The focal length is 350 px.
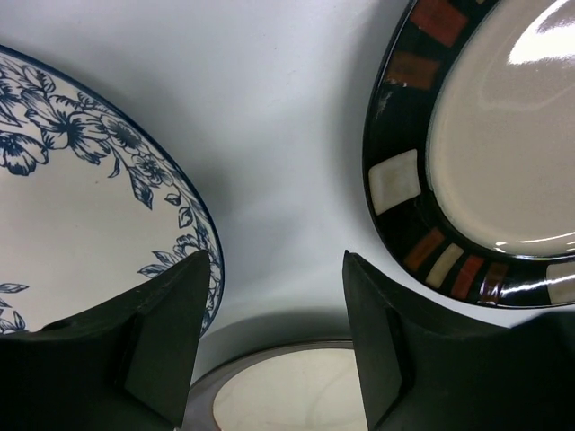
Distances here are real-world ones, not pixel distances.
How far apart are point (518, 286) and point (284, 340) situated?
157mm

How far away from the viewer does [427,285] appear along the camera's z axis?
0.646ft

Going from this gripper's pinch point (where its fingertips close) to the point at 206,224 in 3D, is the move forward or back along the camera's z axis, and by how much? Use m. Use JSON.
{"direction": "forward", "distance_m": 0.023}

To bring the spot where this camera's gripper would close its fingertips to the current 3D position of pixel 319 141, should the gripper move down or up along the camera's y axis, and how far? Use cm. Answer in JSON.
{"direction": "up", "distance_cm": 5.5}

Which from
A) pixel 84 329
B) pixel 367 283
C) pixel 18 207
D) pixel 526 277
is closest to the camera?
pixel 84 329

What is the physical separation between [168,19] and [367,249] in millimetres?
154

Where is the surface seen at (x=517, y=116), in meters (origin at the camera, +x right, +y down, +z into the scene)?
(0.104, -0.046, 0.160)

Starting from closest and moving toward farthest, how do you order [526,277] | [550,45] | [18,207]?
[550,45]
[18,207]
[526,277]

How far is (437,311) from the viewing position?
0.083 m

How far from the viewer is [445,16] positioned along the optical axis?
0.126 metres

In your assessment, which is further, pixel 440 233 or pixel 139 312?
pixel 440 233

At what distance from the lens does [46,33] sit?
142 mm

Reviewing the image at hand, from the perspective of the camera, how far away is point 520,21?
13.6 centimetres

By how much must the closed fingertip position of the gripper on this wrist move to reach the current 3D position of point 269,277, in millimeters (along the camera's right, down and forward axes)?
(-7, 20, 72)

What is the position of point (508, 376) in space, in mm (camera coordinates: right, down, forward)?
(27, 20, 43)

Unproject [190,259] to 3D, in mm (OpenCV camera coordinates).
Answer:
(-38, 16, 133)

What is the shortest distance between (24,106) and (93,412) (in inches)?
5.53

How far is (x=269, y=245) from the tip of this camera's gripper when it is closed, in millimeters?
58

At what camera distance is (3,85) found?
14.1 cm

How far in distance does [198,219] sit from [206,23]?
0.087 m

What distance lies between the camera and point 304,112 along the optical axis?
0.164 m

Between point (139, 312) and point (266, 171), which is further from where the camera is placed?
point (266, 171)

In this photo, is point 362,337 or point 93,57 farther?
point 93,57

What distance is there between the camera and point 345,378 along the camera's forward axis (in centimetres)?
27.3

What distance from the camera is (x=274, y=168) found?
179mm

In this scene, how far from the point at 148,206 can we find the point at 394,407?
14.8cm

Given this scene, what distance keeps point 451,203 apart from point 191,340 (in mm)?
141
